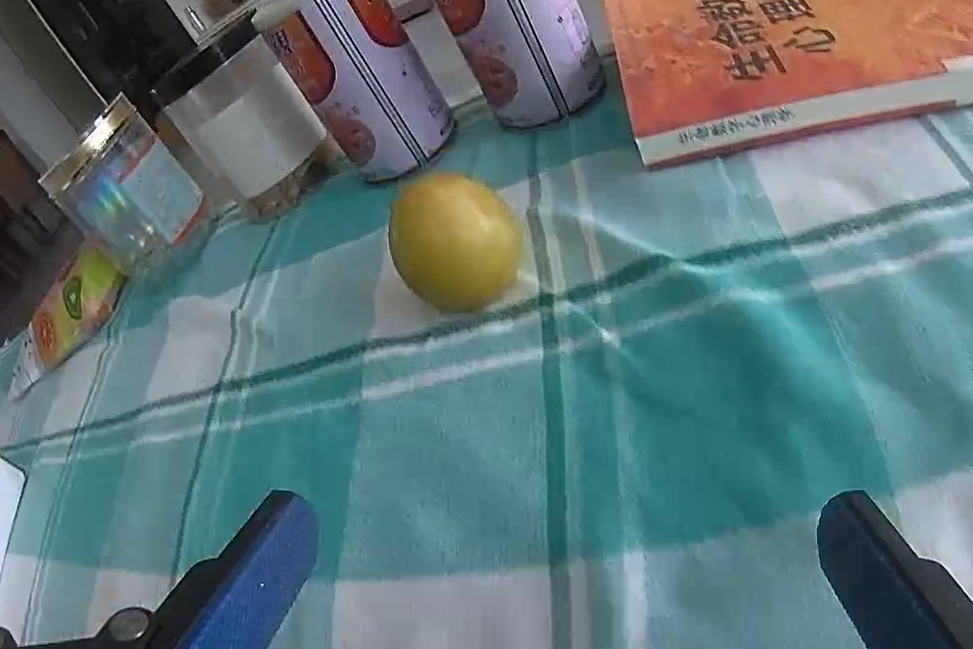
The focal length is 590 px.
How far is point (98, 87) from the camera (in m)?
2.408
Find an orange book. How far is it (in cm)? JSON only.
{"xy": [735, 50], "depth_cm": 23.3}
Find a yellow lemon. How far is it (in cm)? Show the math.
Pixel: (457, 242)
Endpoints: (401, 188), (503, 291)
Size in the image = sqrt((503 - 401)**2 + (291 - 188)**2) = 145 px
Real size ~ 5.4 cm
Distance from the camera = focal length * real size / size in the image = 590 * 5.4 / 145 = 22.0 cm
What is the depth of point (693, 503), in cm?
15.3
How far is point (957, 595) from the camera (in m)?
0.066
